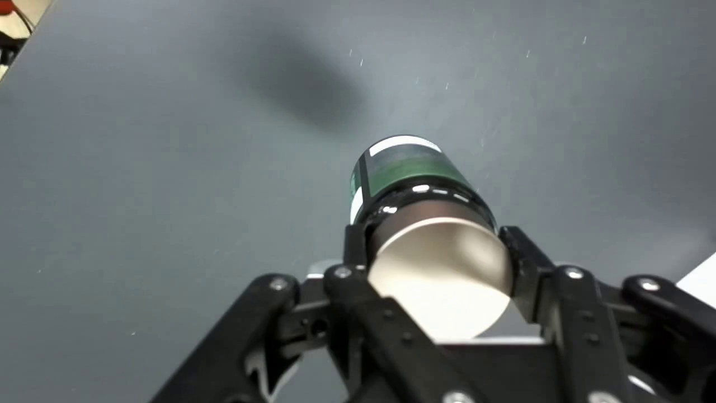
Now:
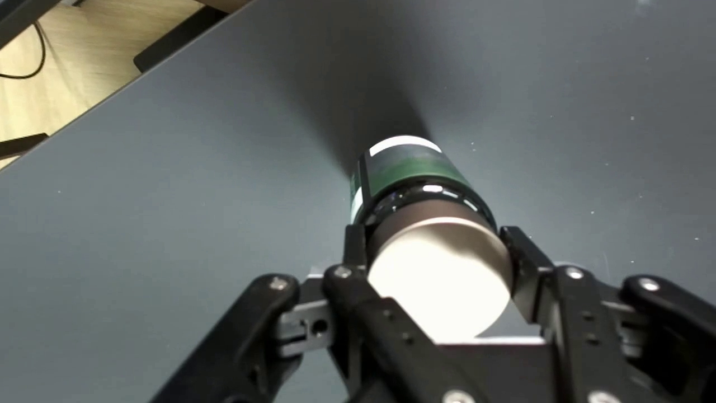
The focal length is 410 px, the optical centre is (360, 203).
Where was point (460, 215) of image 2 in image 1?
moved
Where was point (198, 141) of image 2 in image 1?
out of view
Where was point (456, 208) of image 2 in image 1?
moved
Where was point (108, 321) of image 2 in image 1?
[188, 115]
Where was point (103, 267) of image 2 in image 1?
[170, 61]
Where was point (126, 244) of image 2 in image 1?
[184, 31]
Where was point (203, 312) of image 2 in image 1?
[263, 85]
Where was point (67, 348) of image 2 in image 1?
[163, 152]
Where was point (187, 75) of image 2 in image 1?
out of view
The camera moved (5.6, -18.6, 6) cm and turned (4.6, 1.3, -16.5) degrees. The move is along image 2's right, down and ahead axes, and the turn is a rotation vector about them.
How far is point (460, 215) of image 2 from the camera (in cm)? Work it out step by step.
In image 1: it moved, so can't triangulate
Estimated depth ≈ 14.3 cm
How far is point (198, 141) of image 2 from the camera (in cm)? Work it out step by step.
In image 1: out of view, so can't triangulate
Estimated depth ≈ 27.6 cm
